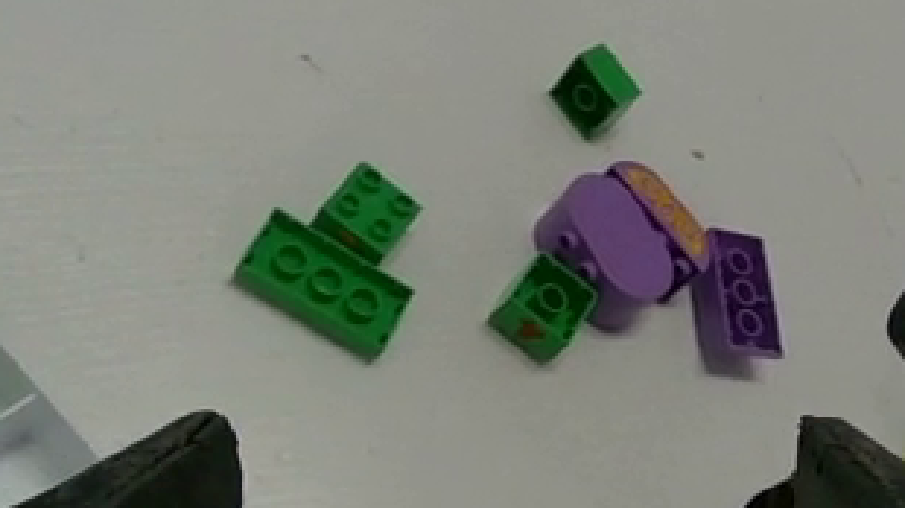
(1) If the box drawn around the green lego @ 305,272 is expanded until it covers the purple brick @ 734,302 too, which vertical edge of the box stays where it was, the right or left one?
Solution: left
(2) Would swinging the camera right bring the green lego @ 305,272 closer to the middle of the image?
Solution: no
